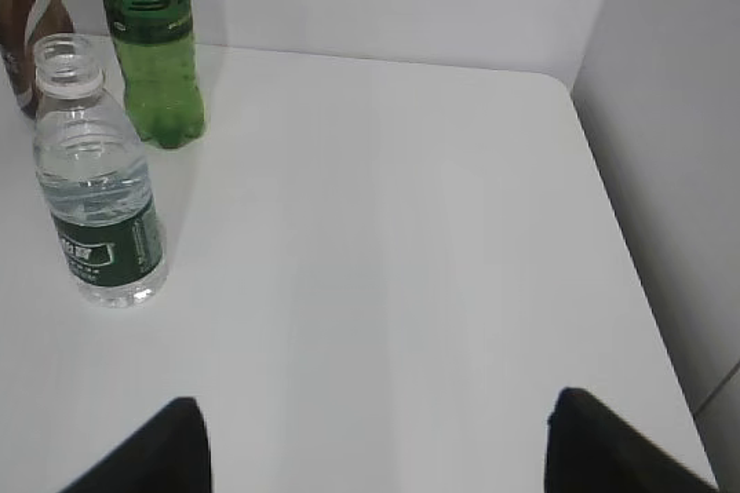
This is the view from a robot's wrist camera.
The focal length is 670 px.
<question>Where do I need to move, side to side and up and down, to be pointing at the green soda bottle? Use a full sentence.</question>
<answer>To line the gripper up with the green soda bottle, it should move 5.8 inches left and 2.0 inches up.</answer>
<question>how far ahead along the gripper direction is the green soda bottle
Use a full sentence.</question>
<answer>The remaining forward travel before the fingers are even with the green soda bottle is 15.8 inches.</answer>
